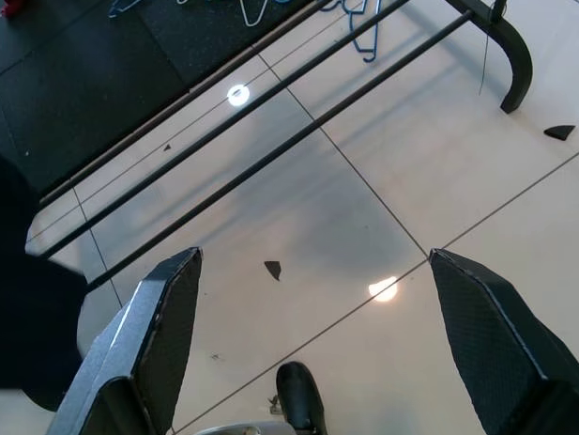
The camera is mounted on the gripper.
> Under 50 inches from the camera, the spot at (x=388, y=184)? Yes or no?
yes
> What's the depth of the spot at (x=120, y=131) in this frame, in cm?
86.5 centimeters
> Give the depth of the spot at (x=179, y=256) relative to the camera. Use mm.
101 millimeters
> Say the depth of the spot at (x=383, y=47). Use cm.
77.4 centimeters
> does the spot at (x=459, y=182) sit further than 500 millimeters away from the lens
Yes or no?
yes
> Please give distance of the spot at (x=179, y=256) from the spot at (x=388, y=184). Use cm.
63.8 centimeters
